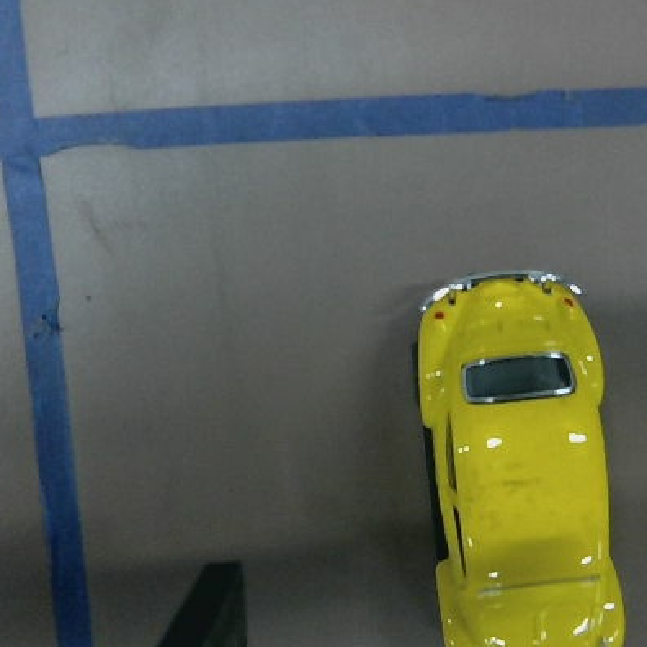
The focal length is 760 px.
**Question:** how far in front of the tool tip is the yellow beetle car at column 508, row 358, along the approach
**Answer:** 0.6 inches.

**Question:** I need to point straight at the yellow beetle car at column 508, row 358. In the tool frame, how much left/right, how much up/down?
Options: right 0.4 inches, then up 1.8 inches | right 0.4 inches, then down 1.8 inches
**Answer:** right 0.4 inches, then up 1.8 inches

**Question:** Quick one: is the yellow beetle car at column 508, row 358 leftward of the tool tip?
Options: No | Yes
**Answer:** No

